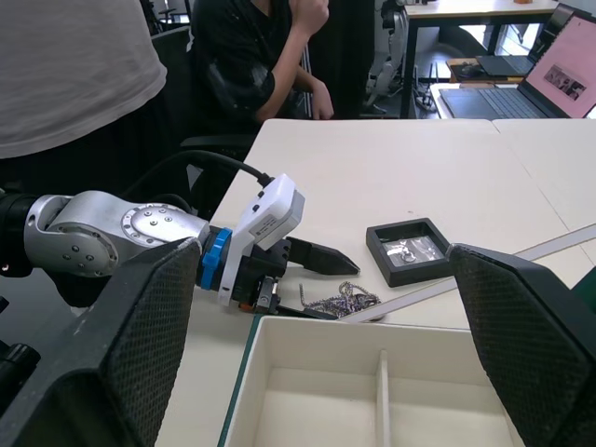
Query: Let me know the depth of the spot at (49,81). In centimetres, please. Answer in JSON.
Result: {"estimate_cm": 52.4}
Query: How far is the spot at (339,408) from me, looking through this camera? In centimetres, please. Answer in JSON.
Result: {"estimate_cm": 25.2}
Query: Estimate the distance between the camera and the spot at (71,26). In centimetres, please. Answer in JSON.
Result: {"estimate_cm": 51.6}
